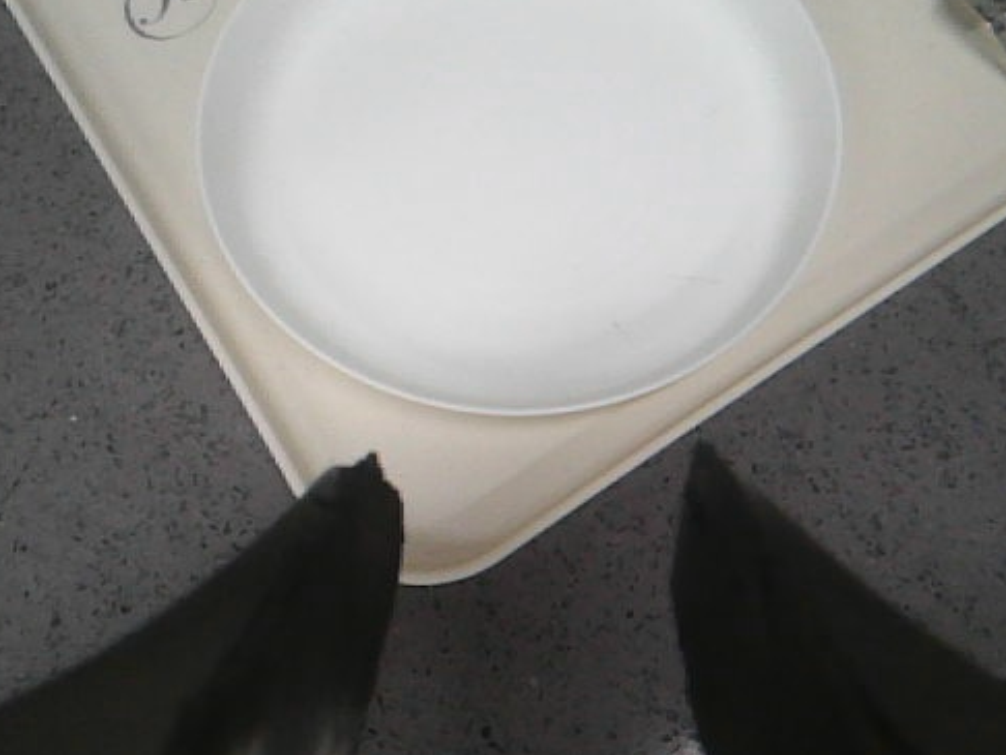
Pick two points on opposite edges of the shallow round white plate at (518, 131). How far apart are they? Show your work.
Actual span ~ 18.5 cm
Opposite edges: (199, 139), (839, 139)
Span in the image = 839 - 199 = 640 px
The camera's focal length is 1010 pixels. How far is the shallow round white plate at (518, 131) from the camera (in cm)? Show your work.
Distance from the camera = focal length * actual span / span in the image = 1010 * 18.5 / 640 = 29.2 cm
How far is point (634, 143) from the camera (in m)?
0.310
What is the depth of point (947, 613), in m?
0.259
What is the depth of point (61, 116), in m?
0.316
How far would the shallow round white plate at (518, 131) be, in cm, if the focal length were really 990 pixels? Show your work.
Distance from the camera = focal length * actual span / span in the image = 990 * 18.5 / 640 = 28.6 cm
